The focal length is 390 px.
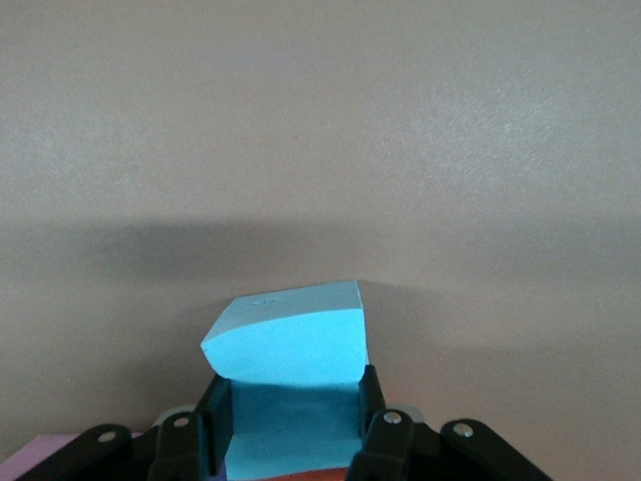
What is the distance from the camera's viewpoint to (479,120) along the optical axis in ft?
0.600

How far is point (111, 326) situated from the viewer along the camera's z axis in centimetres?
19.9

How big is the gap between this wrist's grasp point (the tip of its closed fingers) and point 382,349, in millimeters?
53

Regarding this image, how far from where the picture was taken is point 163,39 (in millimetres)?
183

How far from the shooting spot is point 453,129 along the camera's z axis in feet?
0.603

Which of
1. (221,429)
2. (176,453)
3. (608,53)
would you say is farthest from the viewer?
(608,53)

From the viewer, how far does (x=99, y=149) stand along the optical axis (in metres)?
0.190

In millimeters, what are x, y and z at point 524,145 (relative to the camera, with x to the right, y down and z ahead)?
(96, -46, 183)

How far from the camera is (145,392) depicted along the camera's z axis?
0.666 ft

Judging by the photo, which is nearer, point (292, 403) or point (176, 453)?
point (176, 453)

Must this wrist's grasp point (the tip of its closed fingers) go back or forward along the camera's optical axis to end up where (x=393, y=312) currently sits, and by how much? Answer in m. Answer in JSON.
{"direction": "forward", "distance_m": 0.031}

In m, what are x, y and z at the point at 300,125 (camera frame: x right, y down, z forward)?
(-0.010, -0.056, 0.185)

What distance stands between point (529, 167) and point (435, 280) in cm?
7.0

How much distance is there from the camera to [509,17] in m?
0.177

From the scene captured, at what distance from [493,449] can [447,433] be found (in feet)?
0.040

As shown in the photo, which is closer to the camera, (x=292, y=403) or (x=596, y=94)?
(x=292, y=403)

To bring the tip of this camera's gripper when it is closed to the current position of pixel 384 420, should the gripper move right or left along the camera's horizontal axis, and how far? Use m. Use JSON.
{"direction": "right", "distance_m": 0.029}

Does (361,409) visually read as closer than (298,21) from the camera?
Yes

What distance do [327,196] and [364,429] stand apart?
4.11 inches

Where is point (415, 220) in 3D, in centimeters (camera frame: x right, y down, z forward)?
(4.5, -1.0, 18.9)

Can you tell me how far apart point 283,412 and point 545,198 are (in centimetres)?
15.4

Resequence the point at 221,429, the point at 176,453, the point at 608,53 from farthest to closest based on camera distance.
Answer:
the point at 608,53, the point at 221,429, the point at 176,453

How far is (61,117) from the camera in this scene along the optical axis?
7.45 inches

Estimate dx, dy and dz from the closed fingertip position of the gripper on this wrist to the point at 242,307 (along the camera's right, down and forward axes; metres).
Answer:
(-0.024, -0.031, 0.006)

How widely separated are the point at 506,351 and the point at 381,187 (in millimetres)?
104

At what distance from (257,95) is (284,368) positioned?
12.5 cm

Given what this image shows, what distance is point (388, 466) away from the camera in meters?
0.087
